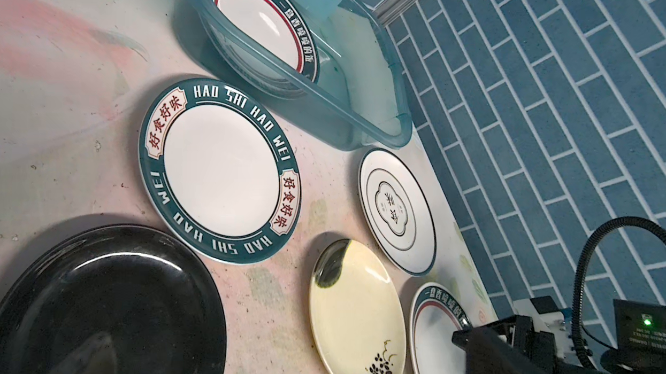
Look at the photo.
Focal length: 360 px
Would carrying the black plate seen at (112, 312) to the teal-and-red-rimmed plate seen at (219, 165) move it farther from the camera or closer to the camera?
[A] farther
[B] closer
A
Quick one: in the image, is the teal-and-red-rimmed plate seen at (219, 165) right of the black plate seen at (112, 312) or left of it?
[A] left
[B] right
B
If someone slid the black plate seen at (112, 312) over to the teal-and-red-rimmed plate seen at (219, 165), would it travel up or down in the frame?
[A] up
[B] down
A
